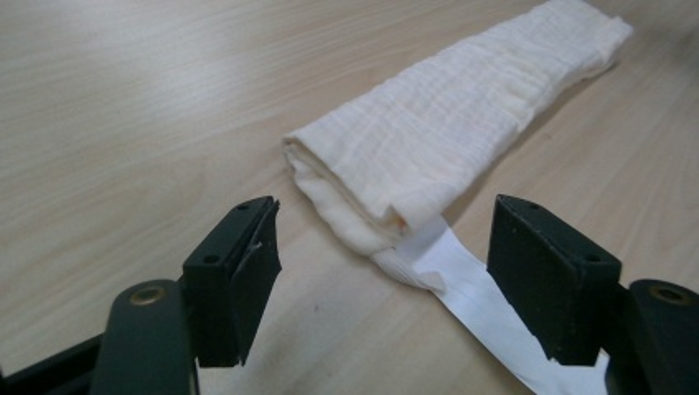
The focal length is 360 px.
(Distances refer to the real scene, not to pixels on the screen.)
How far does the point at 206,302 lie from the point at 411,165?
0.123m

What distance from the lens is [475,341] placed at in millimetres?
143

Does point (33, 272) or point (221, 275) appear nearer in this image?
point (221, 275)

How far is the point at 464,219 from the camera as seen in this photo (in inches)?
6.95

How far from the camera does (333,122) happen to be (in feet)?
0.584

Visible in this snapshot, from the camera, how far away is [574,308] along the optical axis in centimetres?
6.9

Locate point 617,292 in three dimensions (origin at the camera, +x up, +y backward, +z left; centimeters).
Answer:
(-1.8, -6.8, -5.1)

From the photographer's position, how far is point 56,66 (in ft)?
0.670

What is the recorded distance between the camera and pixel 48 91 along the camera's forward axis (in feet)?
0.631

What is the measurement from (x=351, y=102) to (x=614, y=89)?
0.687 feet

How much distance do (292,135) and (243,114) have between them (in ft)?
0.152

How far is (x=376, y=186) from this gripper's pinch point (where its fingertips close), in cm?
4.9

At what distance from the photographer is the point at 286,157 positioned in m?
0.181

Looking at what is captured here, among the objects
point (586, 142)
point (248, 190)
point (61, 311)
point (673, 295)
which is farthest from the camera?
point (586, 142)

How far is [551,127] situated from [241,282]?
0.733ft

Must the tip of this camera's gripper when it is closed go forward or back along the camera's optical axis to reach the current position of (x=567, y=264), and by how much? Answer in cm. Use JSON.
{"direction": "back", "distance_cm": 4.4}

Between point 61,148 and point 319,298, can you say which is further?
point 61,148

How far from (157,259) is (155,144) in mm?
66

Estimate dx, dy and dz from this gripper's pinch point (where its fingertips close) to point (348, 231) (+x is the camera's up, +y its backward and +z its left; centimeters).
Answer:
(-0.7, -4.6, 1.0)

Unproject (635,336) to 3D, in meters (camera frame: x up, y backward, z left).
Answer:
(-0.023, -0.059, -0.048)

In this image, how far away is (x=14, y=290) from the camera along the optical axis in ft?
0.438

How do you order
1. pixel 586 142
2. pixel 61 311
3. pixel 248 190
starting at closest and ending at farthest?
pixel 61 311, pixel 248 190, pixel 586 142

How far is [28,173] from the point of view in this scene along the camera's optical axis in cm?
16.2

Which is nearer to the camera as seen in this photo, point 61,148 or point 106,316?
point 106,316

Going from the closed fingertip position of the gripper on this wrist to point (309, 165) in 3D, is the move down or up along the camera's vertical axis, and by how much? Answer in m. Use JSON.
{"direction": "up", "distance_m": 0.023}

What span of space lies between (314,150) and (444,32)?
0.180 metres

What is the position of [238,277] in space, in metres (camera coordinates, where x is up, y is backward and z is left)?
(-0.016, -0.071, 0.022)
